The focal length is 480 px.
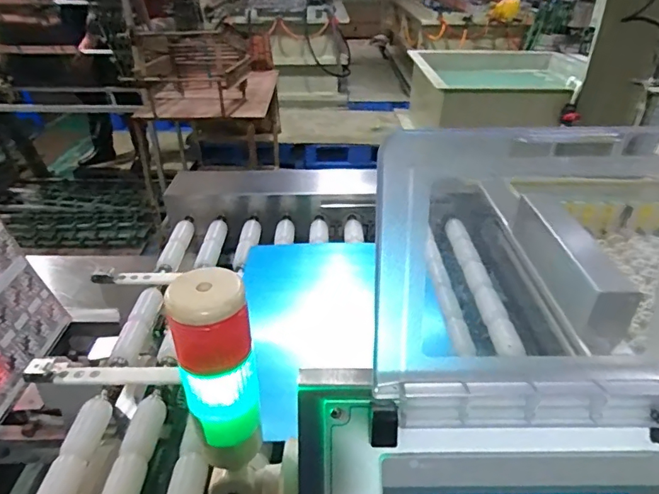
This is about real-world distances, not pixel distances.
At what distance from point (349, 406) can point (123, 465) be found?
43.9cm

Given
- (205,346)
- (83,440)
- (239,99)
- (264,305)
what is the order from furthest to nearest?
(239,99)
(264,305)
(83,440)
(205,346)

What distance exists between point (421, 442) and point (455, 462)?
3.1cm

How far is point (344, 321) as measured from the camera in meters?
1.075

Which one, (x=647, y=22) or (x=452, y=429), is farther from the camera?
(x=647, y=22)

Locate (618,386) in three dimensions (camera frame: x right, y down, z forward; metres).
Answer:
(0.194, 0.094, 0.319)

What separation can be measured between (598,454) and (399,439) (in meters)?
0.146

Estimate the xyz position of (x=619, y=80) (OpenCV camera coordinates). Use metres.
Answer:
(1.399, -0.802, 2.327)

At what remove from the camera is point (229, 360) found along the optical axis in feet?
0.969

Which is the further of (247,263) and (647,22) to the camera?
(647,22)

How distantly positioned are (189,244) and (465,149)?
0.712 meters

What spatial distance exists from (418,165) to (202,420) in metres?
0.958

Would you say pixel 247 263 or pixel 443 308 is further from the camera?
pixel 247 263

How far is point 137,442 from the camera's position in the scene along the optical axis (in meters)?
0.652

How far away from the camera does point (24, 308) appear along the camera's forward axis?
1024 mm

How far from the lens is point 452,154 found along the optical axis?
1.182 metres

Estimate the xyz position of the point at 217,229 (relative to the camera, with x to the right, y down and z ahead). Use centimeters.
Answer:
(-27.1, -4.2, 114.6)

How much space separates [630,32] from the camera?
2203 mm

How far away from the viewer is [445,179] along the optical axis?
1192mm

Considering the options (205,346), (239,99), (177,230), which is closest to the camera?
(205,346)

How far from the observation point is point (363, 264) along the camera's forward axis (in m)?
1.080

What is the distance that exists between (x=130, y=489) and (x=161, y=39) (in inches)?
92.86

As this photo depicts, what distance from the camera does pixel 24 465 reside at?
3.055 feet
